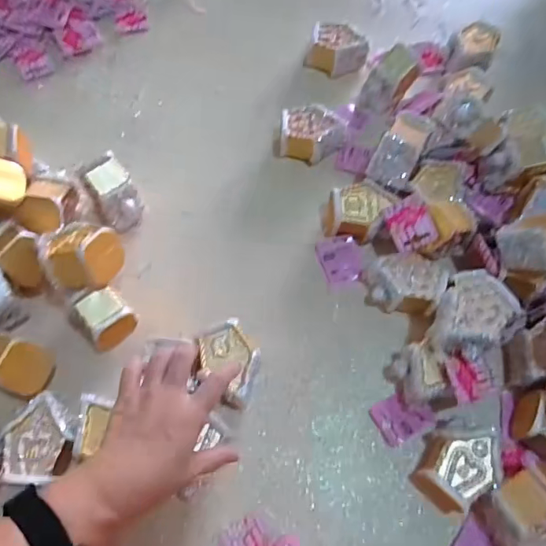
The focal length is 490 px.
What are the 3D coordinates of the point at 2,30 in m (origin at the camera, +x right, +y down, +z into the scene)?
(-0.384, -0.345, 0.703)

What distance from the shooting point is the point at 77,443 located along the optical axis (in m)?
0.461

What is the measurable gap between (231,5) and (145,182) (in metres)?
0.341

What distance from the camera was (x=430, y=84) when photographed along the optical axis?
0.709 metres

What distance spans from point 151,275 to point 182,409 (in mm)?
231

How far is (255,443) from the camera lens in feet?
1.660

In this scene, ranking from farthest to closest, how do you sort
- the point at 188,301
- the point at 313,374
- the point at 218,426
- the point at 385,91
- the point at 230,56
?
the point at 230,56 → the point at 385,91 → the point at 188,301 → the point at 313,374 → the point at 218,426

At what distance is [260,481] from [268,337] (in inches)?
5.71

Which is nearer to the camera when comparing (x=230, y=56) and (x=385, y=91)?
(x=385, y=91)

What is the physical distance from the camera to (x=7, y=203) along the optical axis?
1.685 feet

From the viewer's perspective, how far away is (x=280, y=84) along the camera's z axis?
716 millimetres

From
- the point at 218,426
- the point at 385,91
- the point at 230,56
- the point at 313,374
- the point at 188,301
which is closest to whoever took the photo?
the point at 218,426

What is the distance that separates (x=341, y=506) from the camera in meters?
0.488

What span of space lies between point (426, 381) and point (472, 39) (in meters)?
0.501

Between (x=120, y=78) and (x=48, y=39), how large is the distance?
122mm

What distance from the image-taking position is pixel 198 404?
16.14 inches

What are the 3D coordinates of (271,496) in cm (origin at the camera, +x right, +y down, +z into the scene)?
(-0.2, 22.0, 48.5)

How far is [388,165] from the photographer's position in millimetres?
575

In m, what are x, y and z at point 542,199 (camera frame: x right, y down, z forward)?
(0.312, -0.085, 0.573)

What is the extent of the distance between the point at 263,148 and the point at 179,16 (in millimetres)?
261

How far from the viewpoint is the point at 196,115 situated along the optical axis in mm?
687

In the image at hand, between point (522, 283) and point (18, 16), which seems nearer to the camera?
point (522, 283)

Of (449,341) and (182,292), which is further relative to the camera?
(182,292)
